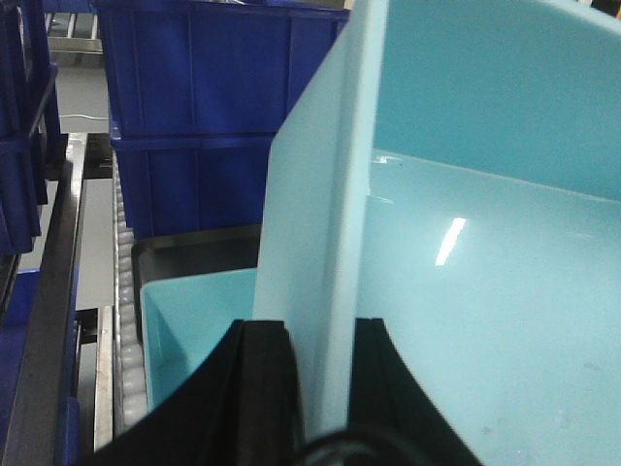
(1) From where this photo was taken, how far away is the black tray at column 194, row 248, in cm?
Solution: 72.3 cm
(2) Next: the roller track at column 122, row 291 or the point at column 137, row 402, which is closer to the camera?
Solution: The point at column 137, row 402
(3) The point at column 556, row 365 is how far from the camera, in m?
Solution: 0.206 m
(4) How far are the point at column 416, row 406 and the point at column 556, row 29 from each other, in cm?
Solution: 15.8 cm
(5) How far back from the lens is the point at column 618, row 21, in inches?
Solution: 6.4 in
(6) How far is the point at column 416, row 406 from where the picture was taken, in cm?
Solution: 8.1 cm
